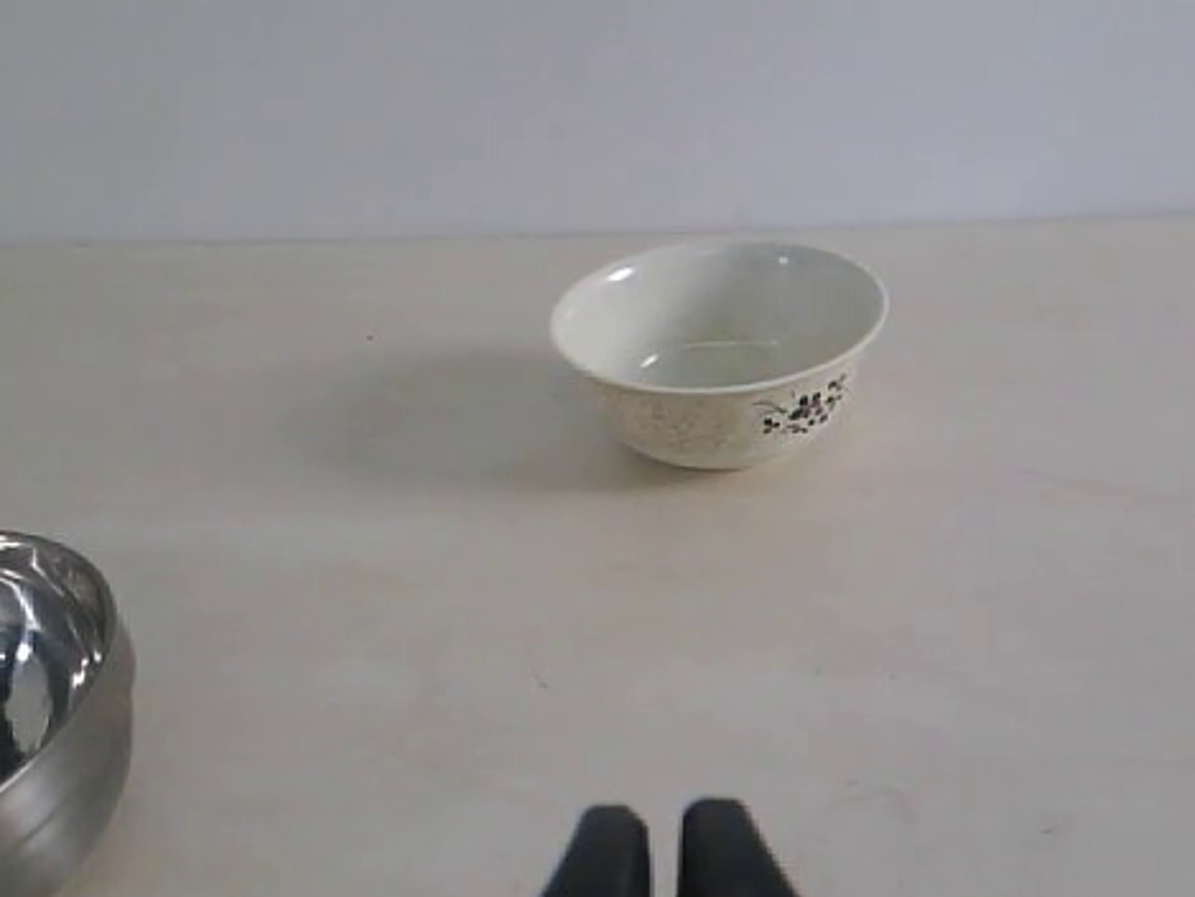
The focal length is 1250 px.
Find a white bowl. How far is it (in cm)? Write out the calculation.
Location: (717, 352)
Edges: (564, 355), (859, 355)
Apparent size = 859 - 564 = 295 px
Real size ≈ 11.3 cm
Distance = focal length × real size / apparent size = 1250 × 11.3 / 295 = 47.9 cm
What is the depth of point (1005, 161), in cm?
63.0
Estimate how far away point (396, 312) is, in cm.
62.5
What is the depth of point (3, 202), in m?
0.719
